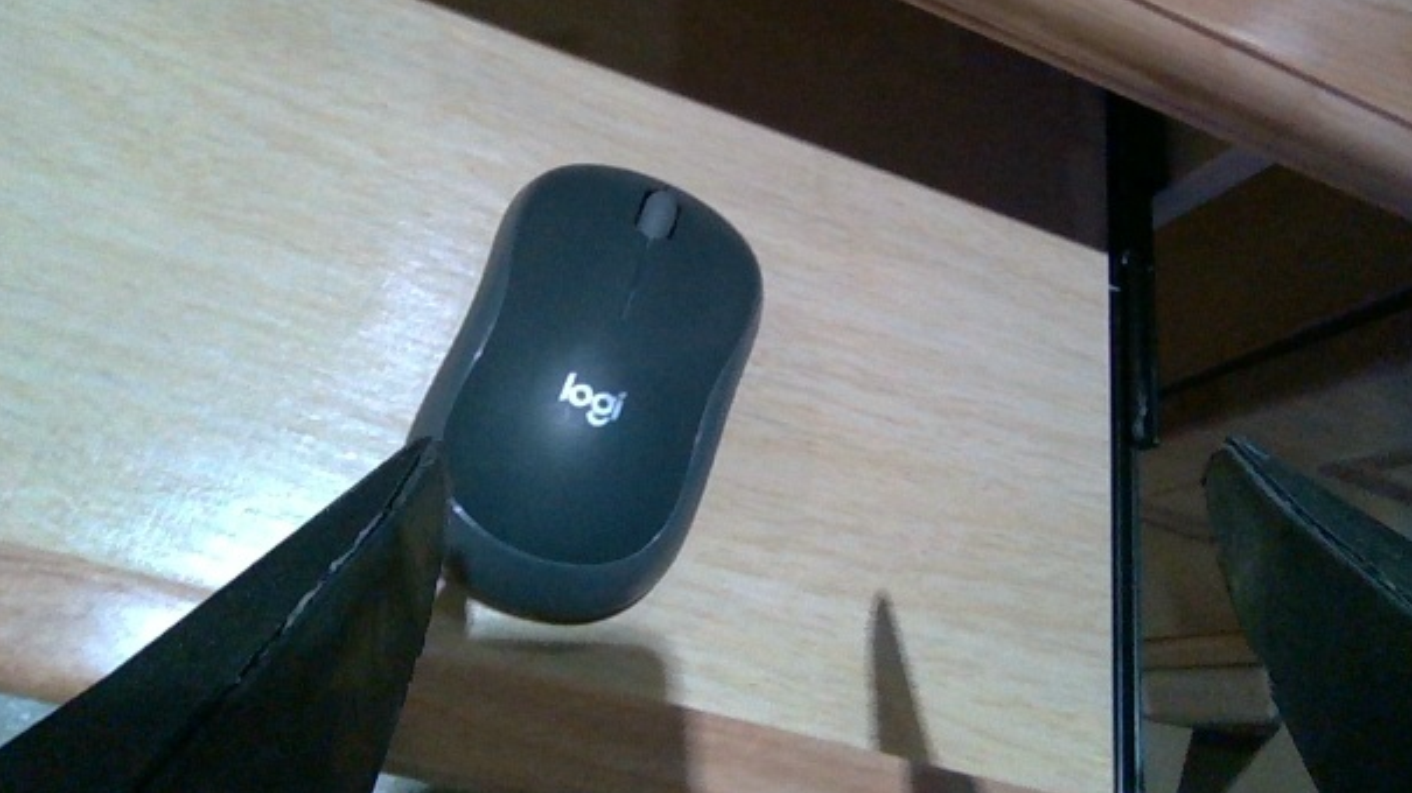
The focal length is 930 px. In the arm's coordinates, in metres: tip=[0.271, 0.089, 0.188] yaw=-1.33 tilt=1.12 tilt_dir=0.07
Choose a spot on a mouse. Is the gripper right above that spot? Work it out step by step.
Mouse: at (598, 393)
Going straight down, the gripper lands at: (612, 641)
Gap right in the image ≈ -0.013 m
Gap up in the image ≈ 0.033 m
Image right, in the arm's axes = (cos(yaw), sin(yaw)) = (cos(-1.33), sin(-1.33)) = (0.238, -0.971)
Image up, in the arm's axes = (-sin(yaw), cos(yaw)) = (0.971, 0.238)
Move = gap right × image right + gap up × image up = -0.013 × (0.238, -0.971) + 0.033 × (0.971, 0.238) = (0.029, 0.020) m
Target = tip + move = (0.271, 0.089) + (0.029, 0.020) = (0.300, 0.109) m
Distance to move = √(0.029² + 0.020²) = 0.035 m
Lined up (within 0.02 m)? 0.035 ≥ 0.02, so no
